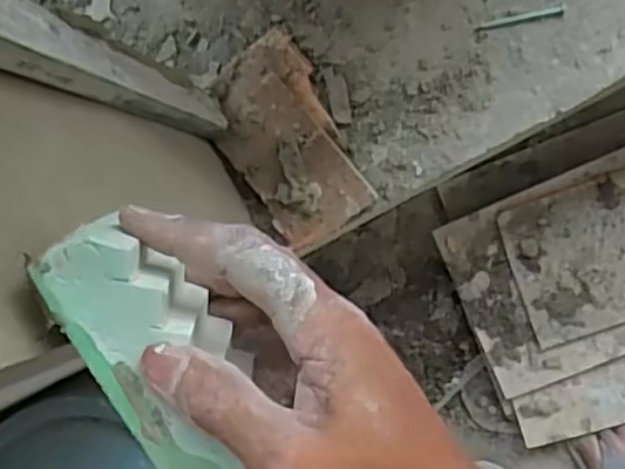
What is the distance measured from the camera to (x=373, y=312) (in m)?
0.928

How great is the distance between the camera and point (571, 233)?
846 millimetres

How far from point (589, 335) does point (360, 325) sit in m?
0.677

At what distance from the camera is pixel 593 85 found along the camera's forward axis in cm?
63.2

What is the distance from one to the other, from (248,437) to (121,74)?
0.282 metres

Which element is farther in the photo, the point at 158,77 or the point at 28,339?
the point at 158,77

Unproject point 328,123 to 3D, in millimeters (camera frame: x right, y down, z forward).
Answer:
(14, -97, 659)

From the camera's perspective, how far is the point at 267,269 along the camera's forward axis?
0.873ft

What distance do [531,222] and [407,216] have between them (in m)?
0.144

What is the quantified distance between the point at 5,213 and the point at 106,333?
0.073 meters

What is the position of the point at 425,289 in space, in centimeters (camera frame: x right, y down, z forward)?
(13.6, 6.6, 91.8)

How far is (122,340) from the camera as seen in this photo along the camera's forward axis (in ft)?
0.873

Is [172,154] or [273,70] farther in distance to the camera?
[273,70]

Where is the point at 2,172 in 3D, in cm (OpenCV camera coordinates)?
(-13.0, -2.6, 31.2)

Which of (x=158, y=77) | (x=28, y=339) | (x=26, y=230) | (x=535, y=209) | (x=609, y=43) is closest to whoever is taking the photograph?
(x=28, y=339)

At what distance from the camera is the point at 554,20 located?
2.091ft

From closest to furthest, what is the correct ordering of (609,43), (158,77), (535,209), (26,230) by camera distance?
(26,230) < (158,77) < (609,43) < (535,209)

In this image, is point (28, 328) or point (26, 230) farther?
point (26, 230)

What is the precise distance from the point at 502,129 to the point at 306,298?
0.425 metres

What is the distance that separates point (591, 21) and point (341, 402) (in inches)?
19.77

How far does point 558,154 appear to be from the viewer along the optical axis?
87.0cm

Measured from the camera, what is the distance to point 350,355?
10.05 inches

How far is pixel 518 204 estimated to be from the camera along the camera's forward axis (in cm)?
84.9
